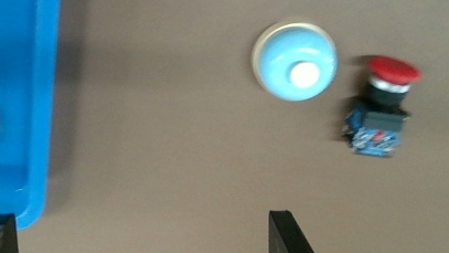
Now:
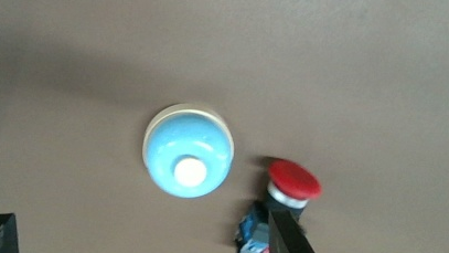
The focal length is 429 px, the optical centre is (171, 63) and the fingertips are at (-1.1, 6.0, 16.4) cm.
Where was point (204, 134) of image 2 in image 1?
[311, 42]
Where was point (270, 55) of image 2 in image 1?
out of view
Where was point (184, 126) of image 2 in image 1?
[291, 38]
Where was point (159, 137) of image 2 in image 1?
[270, 52]
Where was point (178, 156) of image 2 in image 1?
[289, 64]
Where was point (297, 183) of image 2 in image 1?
[397, 73]
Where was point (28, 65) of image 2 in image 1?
[144, 14]
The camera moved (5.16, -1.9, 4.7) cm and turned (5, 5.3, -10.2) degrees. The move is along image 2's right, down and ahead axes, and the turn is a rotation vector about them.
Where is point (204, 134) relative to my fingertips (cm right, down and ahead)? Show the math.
Match in image 1: (311, 42)
Lens distortion: small
With the camera's turn undone = (311, 42) rotated by (-5, -5.3, 10.2) degrees = (267, 100)
Parallax in x = 267 - 204 = 63 px
Pixels from centre = 267 - 171 = 96 px
Depth = (focal length · move right - pixels from centre · move ahead) / parallax = (429 · 5.16 - 96 · 4.7) / 63 = (2213.64 - 451.2) / 63 = 1762.44 / 63 = 28.0 cm
Right of the camera = (x - centre x) · depth / focal length = (204 - 171) · 28.0 / 429 = 2.2 cm
Down from the camera = (y - centre y) · depth / focal length = (134 - 63) · 28.0 / 429 = 4.6 cm
From the fingertips = (right, down, depth) - fingertips = (2.2, 4.6, 28.0) - (-1.1, 6.0, 16.4) = (3.3, -1.4, 11.6) cm
If I closed now, would that point be between the fingertips? no
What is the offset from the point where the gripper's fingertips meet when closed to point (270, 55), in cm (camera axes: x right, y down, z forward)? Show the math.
Match in image 1: out of view, so can't triangulate
Depth ≈ 29.7 cm
Right of the camera = (x - centre x) · depth / focal length = (270 - 171) · 29.7 / 429 = 6.9 cm
Down from the camera = (y - centre y) · depth / focal length = (55 - 63) · 29.7 / 429 = -0.6 cm
From the fingertips = (right, down, depth) - fingertips = (6.9, -0.6, 29.7) - (-1.1, 6.0, 16.4) = (8.0, -6.6, 13.3) cm
If I closed now, would that point be between the fingertips? no
